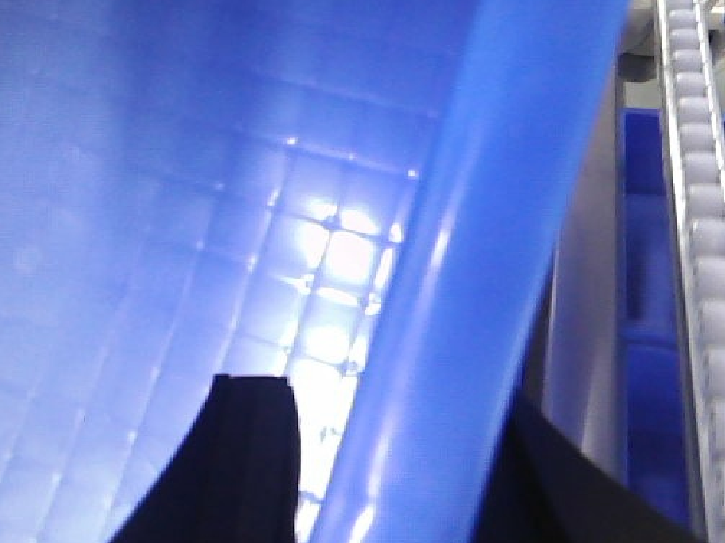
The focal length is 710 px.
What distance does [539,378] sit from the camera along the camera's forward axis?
0.350 m

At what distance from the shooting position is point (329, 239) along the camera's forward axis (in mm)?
247

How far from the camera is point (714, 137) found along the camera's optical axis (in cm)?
51.4

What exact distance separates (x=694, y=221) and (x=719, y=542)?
213 mm

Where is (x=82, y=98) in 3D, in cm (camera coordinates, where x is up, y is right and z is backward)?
(6.3, -10.2, -25.7)

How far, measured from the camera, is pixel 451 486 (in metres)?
0.070

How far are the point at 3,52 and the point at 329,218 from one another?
0.449 feet

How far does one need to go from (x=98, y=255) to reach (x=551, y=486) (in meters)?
0.206

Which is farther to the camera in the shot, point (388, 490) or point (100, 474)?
point (100, 474)

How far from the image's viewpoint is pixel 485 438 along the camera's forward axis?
0.232 ft

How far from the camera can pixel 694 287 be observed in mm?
447

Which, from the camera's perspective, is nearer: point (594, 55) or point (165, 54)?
point (594, 55)

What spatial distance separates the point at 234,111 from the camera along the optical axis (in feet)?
0.829

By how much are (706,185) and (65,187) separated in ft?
1.391

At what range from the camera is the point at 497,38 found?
70 mm

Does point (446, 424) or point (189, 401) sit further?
point (189, 401)

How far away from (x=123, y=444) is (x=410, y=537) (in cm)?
19.6

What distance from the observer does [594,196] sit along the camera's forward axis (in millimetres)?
419

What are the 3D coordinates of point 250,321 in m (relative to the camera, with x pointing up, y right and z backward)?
(-0.017, -0.039, -0.246)

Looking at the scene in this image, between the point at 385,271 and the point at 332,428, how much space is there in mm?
56

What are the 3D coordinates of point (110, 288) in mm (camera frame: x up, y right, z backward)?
(-6, -88, -250)
